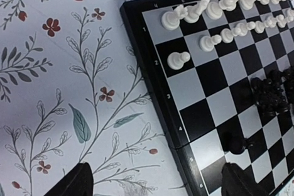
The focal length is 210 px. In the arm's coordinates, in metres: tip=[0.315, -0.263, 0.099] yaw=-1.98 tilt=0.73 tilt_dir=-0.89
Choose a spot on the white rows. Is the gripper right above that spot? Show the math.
White rows: pixel (227, 7)
Where the gripper would land: (116, 143)
Offset right in the image ≈ 0.115 m
Offset up in the image ≈ 0.142 m
Image right, in the arm's axes = (cos(yaw), sin(yaw)) = (cos(-1.98), sin(-1.98)) = (-0.398, -0.917)
Image up, in the arm's axes = (-sin(yaw), cos(yaw)) = (0.917, -0.398)
Move = offset right × image right + offset up × image up = 0.115 × (-0.398, -0.917) + 0.142 × (0.917, -0.398) = (0.084, -0.162) m
New position = tip + move = (0.315, -0.263) + (0.084, -0.162) = (0.399, -0.425) m
Length of the move = √(0.084² + (-0.162)²) = 0.182 m
Lined up (within 0.02 m)? 0.182 ≥ 0.02, so no
